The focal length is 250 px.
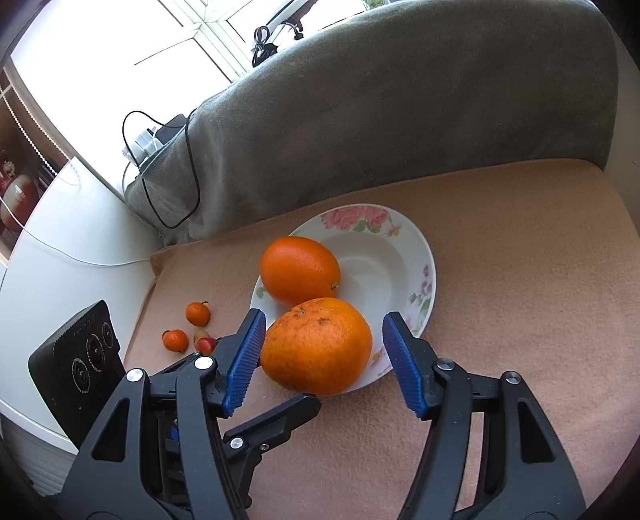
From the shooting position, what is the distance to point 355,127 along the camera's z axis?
0.671 feet

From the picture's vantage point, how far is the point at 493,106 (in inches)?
5.68

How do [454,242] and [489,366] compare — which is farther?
[454,242]

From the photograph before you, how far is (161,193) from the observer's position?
13.18 inches

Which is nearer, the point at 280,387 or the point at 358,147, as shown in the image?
the point at 280,387

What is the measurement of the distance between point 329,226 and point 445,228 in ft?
0.38

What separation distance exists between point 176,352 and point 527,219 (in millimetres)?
481

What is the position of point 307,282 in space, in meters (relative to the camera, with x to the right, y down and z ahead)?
(-0.011, 0.023, 0.195)

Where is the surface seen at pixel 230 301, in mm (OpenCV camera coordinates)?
(-125, 66, 317)

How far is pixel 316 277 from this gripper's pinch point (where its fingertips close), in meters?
0.07

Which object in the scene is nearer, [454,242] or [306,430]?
[306,430]

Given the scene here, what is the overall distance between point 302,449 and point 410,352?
5.93 inches

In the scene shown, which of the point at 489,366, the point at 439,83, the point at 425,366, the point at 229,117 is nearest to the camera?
the point at 425,366

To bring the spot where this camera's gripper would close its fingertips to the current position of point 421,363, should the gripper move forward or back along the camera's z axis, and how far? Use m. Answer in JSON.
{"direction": "back", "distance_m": 0.052}

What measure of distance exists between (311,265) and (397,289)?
0.07 metres

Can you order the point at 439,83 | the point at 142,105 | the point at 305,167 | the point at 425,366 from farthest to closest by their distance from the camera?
the point at 142,105 → the point at 305,167 → the point at 439,83 → the point at 425,366

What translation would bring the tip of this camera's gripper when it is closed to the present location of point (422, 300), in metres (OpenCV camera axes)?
(0.069, -0.004, 0.029)

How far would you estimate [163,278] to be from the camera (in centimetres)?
49.2

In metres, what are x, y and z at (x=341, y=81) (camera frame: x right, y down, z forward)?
(0.017, -0.141, 0.168)

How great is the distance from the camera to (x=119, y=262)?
0.43 meters

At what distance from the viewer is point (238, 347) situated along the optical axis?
0.280ft

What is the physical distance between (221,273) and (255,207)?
12.4 centimetres

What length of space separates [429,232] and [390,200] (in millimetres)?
60

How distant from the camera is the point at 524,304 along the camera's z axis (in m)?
0.13

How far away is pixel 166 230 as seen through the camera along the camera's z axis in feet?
1.60

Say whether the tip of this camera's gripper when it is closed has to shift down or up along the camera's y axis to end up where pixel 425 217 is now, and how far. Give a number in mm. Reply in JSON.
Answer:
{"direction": "up", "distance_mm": 70}

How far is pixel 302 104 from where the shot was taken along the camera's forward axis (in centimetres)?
19.2
